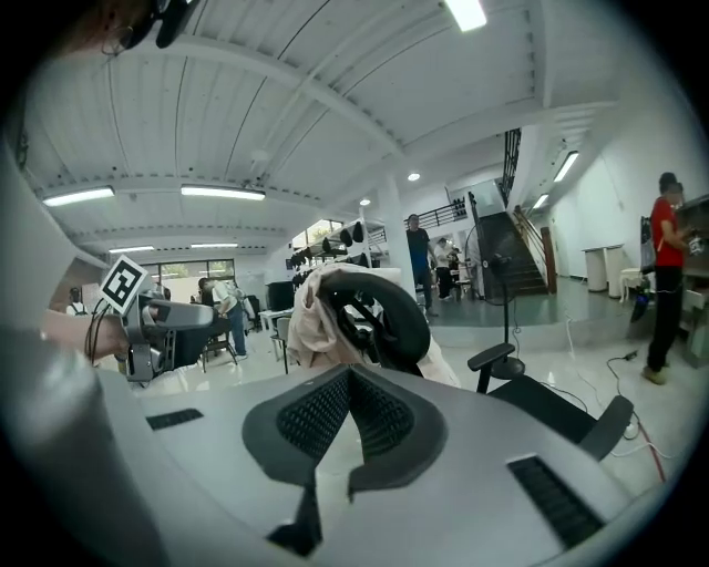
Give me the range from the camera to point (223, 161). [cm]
Measured from the camera, point (223, 161) is 159.3 centimetres away.

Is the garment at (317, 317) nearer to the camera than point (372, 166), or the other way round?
Between point (372, 166) and the garment at (317, 317), the one closer to the camera is the garment at (317, 317).

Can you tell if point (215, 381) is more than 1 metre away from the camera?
yes

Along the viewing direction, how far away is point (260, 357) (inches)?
The range from the camera to point (260, 357) is 98.7 inches.

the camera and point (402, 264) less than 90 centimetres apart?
no

